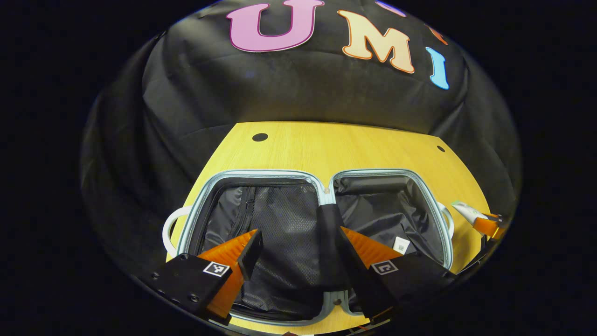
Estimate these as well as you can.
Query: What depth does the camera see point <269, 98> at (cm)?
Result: About 48.9 centimetres.
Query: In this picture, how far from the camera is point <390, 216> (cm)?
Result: It's about 25.7 centimetres away.
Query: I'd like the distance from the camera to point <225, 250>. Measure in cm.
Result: 9.0 centimetres.
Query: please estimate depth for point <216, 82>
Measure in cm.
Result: I'd estimate 39.9 centimetres.
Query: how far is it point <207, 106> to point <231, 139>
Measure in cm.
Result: I get 21.2 centimetres.
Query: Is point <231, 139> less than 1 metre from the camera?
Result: Yes.
